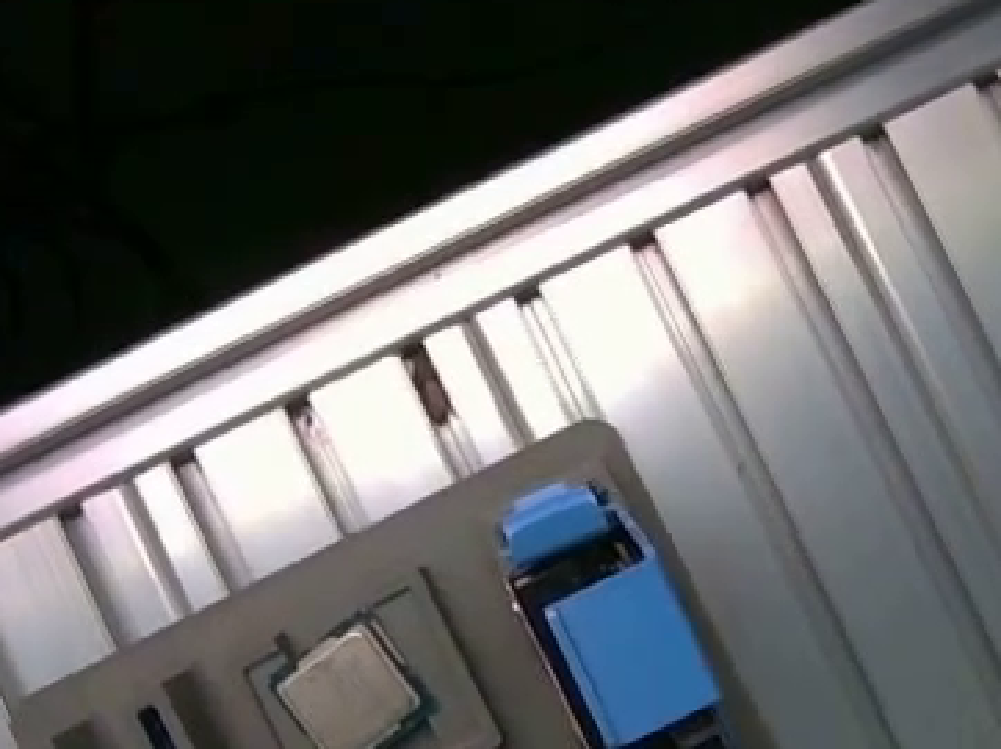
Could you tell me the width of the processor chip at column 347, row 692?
3.3 cm, roughly.
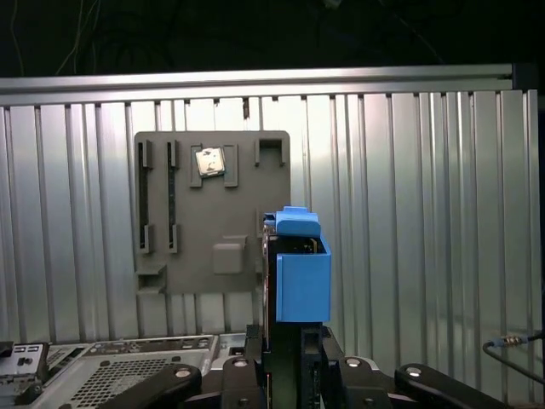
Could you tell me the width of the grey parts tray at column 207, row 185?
16.4 cm, roughly.
